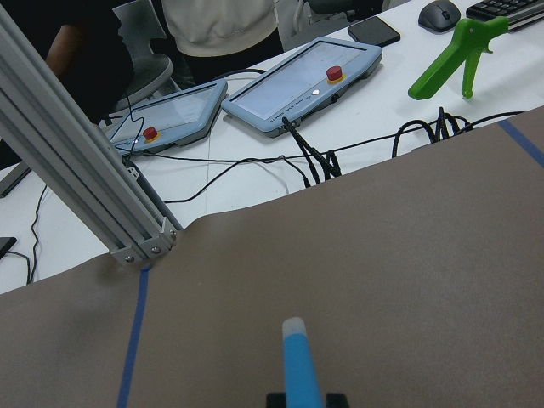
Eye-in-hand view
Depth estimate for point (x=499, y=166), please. about 35.7 centimetres
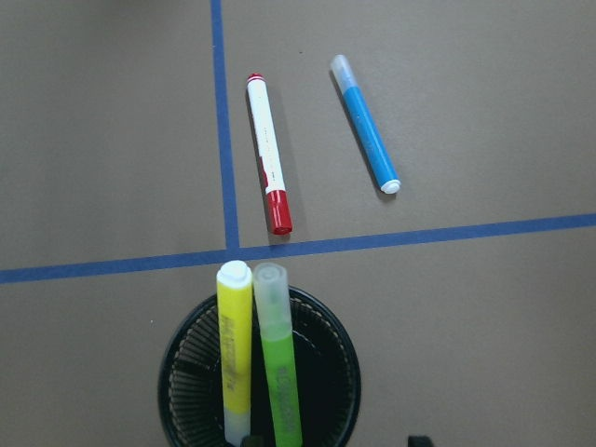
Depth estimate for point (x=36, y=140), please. about 34.7 centimetres
